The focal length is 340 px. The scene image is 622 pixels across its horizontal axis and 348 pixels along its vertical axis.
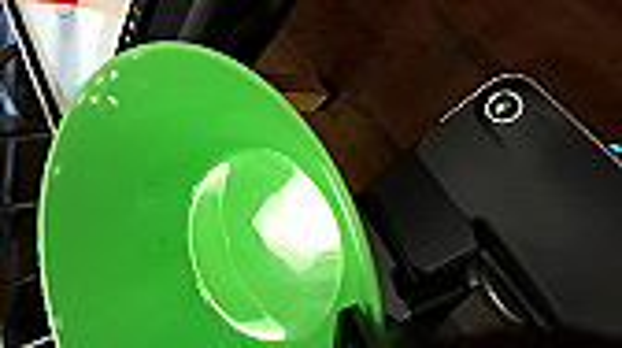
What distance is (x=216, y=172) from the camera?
193 millimetres

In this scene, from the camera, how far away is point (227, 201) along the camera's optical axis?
7.56 inches

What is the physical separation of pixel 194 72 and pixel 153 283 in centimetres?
12.0

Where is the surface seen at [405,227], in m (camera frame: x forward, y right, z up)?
(0.738, 0.209, -0.119)

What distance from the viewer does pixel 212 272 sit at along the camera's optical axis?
0.639 feet

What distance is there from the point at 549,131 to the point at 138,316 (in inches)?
23.33

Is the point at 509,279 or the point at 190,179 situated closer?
the point at 190,179

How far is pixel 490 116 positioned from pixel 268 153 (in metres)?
0.52

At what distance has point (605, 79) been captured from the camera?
0.68m

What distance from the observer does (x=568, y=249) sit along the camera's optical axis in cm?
52.1

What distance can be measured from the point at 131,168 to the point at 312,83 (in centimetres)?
94.8

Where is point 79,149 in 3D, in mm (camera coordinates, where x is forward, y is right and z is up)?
(167, -115, 12)

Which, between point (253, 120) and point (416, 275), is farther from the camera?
point (416, 275)

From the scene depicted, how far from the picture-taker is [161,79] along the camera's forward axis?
0.15m

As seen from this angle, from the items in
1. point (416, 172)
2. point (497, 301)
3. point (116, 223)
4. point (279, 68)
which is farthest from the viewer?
point (279, 68)

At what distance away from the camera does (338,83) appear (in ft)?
3.58

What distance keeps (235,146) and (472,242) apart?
23.56 inches

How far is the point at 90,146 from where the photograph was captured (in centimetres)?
16.8

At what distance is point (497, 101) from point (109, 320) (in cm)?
60.2

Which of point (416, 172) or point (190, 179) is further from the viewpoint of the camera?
point (416, 172)

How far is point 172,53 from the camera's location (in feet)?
0.46

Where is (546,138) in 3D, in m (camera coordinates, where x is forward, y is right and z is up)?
(0.524, 0.368, 0.055)

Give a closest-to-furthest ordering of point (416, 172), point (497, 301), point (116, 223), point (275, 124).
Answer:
point (275, 124), point (116, 223), point (497, 301), point (416, 172)
